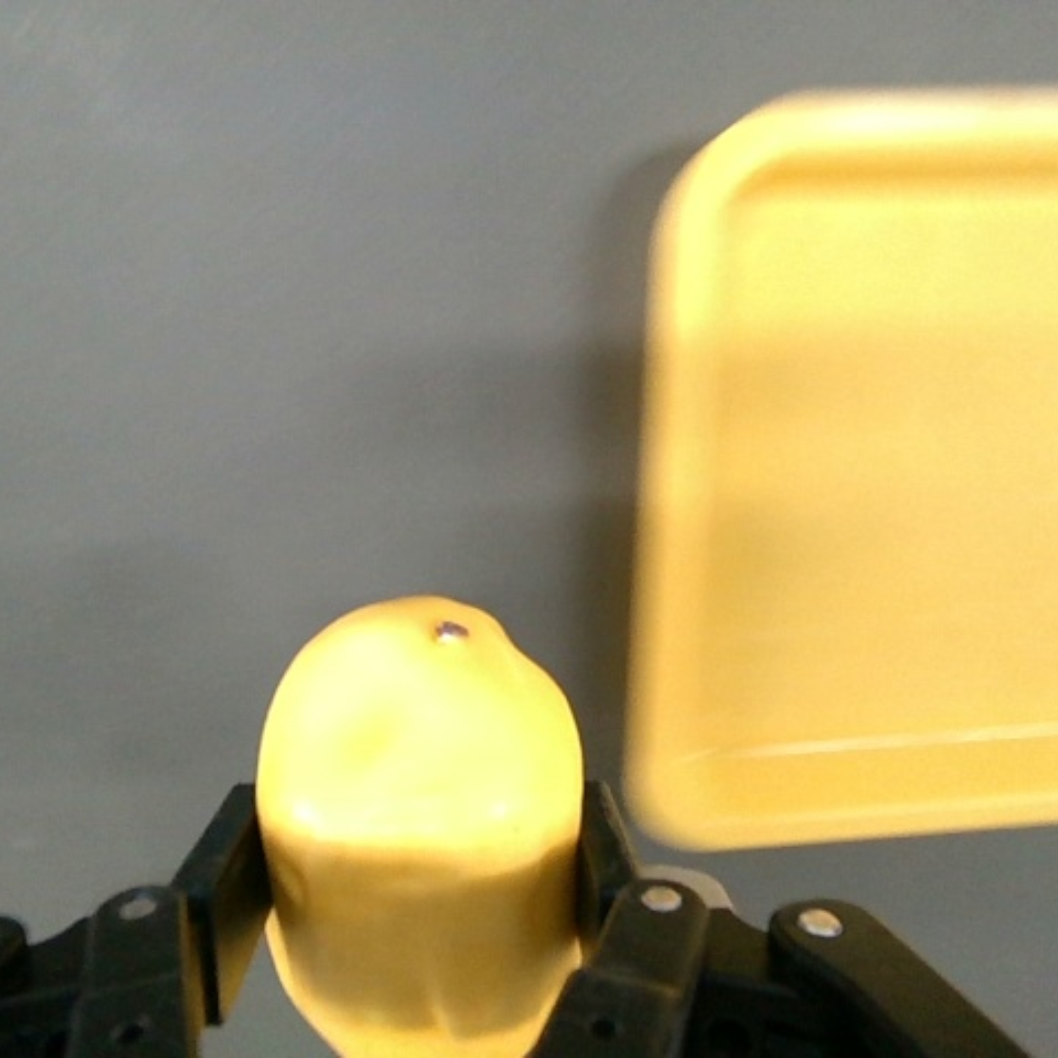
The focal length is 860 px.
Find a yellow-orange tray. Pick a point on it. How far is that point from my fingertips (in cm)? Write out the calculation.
Where the fingertips would meet: pixel (422, 861), depth ≈ 16.4 cm
Yellow-orange tray: pixel (902, 627), depth ≈ 33.4 cm
Forward = object depth - fingertip depth = 33.4 - 16.4 = 17.0 cm
Right of the fingertips ≈ 17.8 cm
Down from the fingertips ≈ -2.7 cm
Distance = √(forward² + right² + down²) = √(17.0² + 17.8² + (-2.7)²) = 24.8 cm
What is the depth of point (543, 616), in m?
0.324
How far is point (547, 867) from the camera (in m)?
0.139
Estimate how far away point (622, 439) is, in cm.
30.1
